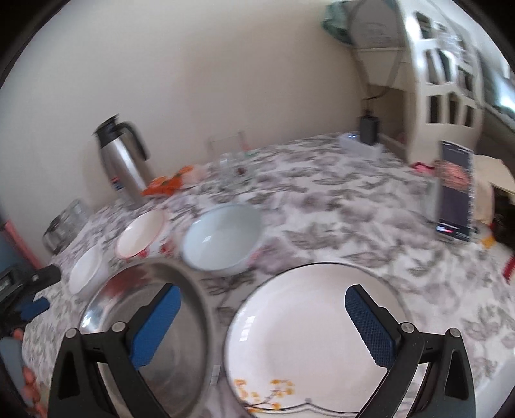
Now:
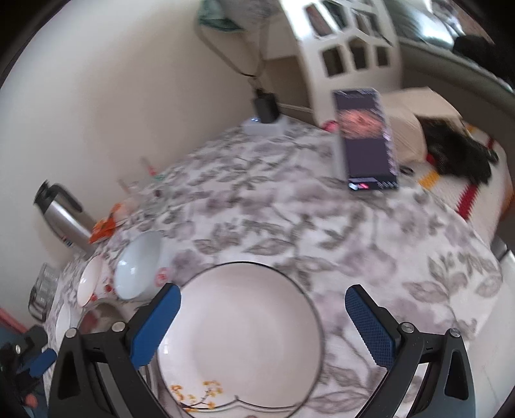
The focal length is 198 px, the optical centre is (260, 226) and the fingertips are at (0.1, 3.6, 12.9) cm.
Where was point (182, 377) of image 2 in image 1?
[249, 372]
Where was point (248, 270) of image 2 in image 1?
[354, 275]
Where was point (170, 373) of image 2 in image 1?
[237, 366]
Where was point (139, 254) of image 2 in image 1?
[217, 224]
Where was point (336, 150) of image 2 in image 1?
[434, 193]
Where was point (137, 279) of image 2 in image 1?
[211, 250]
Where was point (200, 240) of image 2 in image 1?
[293, 232]
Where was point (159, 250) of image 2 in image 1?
[259, 228]
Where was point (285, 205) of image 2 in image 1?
[383, 226]
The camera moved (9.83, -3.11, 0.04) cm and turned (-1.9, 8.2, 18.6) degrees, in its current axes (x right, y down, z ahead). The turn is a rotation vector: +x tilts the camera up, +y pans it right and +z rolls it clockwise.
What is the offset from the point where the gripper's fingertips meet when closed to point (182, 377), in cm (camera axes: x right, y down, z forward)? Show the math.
Same point in image 1: (249, 372)
Lens distortion: too large to triangulate
Depth by eye ≈ 16.0 cm
Right of the camera ≈ -8.8 cm
Down from the camera ≈ 16.8 cm
Offset = (right, down, depth) − fingertips = (-8.8, 16.8, 16.0) − (0.1, 3.6, 12.9) = (-8.9, 13.2, 3.1) cm
Between the fingers? no
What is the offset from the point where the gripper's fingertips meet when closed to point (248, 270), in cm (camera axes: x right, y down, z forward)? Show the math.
Same point in image 1: (354, 275)
Lens distortion: too large to triangulate
Depth by eye ≈ 20.6 cm
Right of the camera = (x − centre x) × depth ÷ focal length = (248 − 260) × 20.6 ÷ 198 = -1.2 cm
Down from the camera = (y − centre y) × depth ÷ focal length = (270 − 226) × 20.6 ÷ 198 = 4.6 cm
Offset = (right, down, depth) − fingertips = (-1.2, 4.6, 20.6) − (0.1, 3.6, 12.9) = (-1.3, 1.0, 7.7) cm
Between the fingers? no
